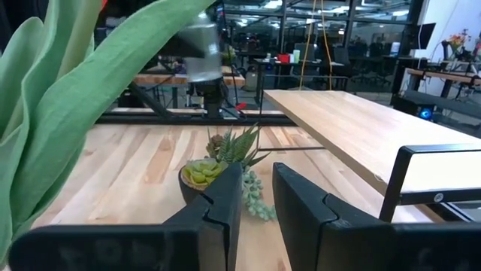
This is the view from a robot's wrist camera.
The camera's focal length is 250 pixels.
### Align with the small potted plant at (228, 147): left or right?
left

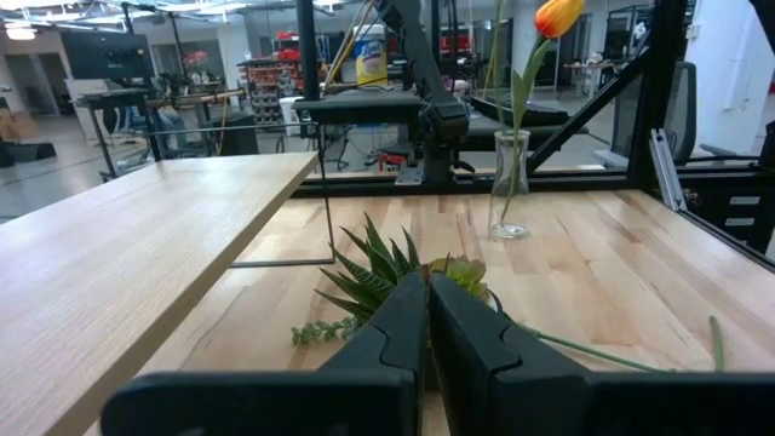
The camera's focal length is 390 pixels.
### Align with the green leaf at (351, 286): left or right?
left

